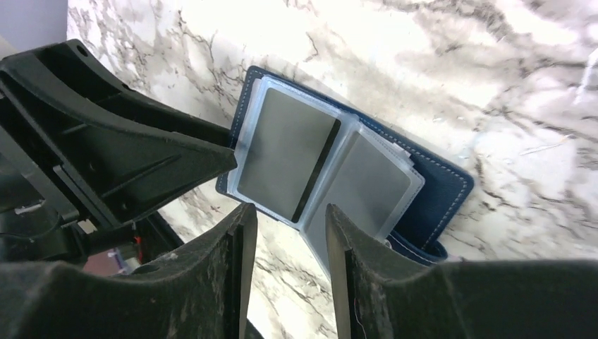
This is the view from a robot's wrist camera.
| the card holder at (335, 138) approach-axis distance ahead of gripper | 6.0 centimeters |
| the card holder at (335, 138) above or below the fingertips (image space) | above |
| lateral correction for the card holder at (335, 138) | right: 2.7 centimeters |
